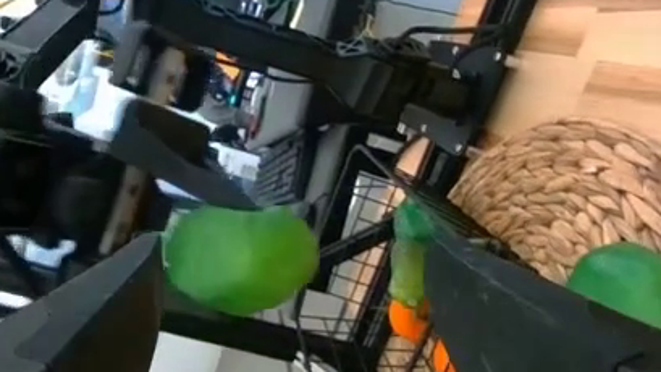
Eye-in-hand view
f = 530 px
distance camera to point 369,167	92.8 cm.
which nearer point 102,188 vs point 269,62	Point 102,188.
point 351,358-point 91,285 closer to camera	Point 91,285.
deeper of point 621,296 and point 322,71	Point 322,71.
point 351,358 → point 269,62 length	40.0 cm.
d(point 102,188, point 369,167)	70.6 cm.
